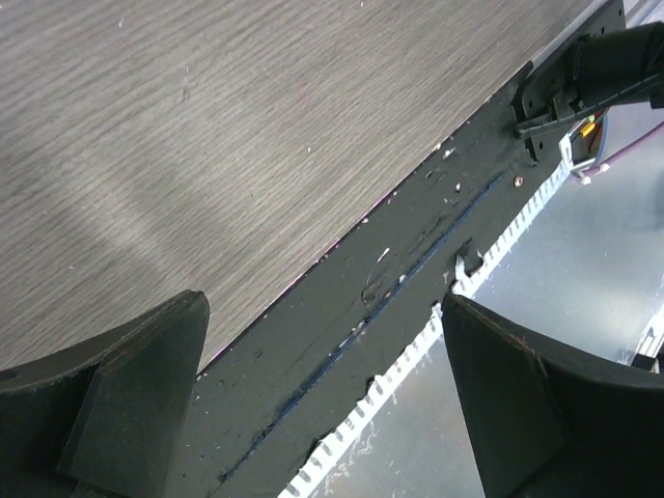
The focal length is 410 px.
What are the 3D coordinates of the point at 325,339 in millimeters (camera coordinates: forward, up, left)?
(263, -57, 5)

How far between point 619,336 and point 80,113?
2.217ft

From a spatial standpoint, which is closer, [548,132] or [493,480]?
[493,480]

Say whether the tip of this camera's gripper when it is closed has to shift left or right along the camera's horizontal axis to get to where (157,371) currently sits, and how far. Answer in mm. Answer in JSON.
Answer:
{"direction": "left", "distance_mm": 42}

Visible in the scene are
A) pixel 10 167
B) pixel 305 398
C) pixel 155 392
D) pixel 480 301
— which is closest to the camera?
pixel 155 392

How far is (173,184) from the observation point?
19.4 cm

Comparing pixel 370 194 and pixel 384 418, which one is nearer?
pixel 370 194

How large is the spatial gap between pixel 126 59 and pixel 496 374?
0.19 m

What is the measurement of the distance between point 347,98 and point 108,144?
13.4 cm

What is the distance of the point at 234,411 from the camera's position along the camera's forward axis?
9.15 inches

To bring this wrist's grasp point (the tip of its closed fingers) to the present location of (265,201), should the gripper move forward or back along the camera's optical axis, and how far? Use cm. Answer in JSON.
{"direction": "forward", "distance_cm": 7.4}

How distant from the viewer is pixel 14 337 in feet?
0.55

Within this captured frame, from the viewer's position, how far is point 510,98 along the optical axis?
339 mm

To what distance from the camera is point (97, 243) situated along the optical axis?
179mm

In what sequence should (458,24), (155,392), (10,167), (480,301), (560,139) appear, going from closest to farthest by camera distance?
(155,392), (10,167), (458,24), (480,301), (560,139)

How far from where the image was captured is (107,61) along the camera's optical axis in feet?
0.56

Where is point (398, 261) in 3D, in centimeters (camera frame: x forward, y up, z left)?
(29.1, -0.8, -4.7)

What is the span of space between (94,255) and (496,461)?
0.17 metres

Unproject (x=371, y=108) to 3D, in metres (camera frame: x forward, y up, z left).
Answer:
(0.256, 0.090, -0.024)

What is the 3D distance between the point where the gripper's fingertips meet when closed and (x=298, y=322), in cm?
10.4

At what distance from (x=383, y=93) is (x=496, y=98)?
0.403 ft

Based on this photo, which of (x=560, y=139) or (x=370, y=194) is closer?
(x=370, y=194)

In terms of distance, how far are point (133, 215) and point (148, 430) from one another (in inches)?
4.49

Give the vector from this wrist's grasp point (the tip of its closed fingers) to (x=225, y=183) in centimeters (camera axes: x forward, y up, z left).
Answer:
(5.9, 5.3, 5.2)

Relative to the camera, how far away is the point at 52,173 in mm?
165

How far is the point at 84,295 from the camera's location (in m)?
0.18

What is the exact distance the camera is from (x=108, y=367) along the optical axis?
82 millimetres
